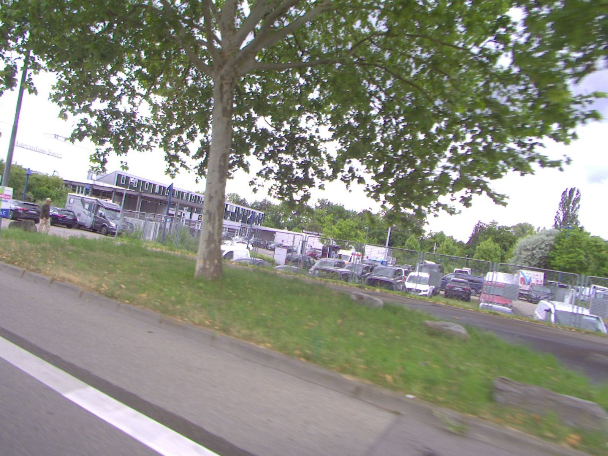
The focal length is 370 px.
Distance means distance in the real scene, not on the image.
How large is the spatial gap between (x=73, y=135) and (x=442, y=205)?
420 inches

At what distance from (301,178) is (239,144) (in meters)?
2.21

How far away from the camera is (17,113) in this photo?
34.4ft

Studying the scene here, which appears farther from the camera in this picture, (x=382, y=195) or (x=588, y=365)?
(x=382, y=195)

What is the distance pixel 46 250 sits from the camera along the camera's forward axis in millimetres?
9740

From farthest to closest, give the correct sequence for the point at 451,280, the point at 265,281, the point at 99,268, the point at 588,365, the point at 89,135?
the point at 451,280 > the point at 89,135 > the point at 265,281 > the point at 99,268 > the point at 588,365

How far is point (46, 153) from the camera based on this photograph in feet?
189

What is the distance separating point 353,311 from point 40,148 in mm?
65624

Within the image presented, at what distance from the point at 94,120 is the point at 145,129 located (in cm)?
157

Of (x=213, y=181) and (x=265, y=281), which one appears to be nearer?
(x=213, y=181)

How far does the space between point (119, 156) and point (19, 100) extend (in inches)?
115

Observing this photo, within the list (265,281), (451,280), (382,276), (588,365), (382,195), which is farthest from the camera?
(382,276)

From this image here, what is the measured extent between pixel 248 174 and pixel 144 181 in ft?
232

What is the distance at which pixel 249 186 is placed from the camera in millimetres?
12352

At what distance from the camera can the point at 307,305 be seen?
7.22m

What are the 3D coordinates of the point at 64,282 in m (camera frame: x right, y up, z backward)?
(-4.38, -0.96, -6.65)

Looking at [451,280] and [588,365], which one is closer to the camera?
[588,365]

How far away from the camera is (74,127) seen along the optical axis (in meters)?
10.7

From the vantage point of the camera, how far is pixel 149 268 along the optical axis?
8774 mm

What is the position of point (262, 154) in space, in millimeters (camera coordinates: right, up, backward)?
(-1317, 2220, -11856)

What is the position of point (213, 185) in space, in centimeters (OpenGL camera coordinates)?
(-200, 91, -823)

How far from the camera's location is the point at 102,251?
38.5ft

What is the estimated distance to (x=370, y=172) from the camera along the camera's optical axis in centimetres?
1253
